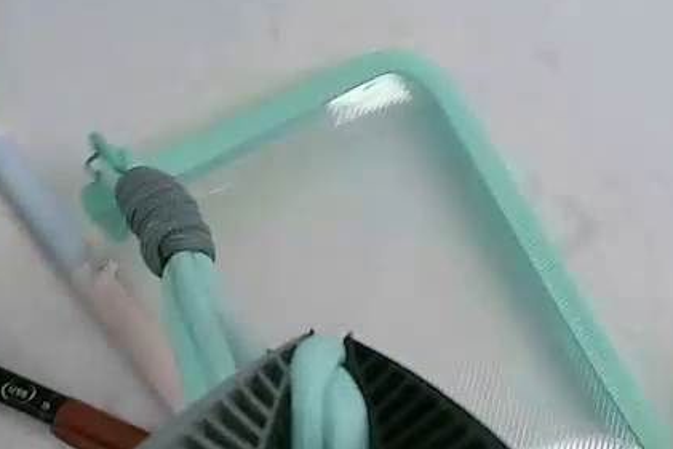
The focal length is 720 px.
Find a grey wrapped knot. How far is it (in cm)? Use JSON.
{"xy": [162, 208], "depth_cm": 16.1}
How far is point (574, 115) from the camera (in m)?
0.253
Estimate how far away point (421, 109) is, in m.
0.254
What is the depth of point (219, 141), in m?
0.255
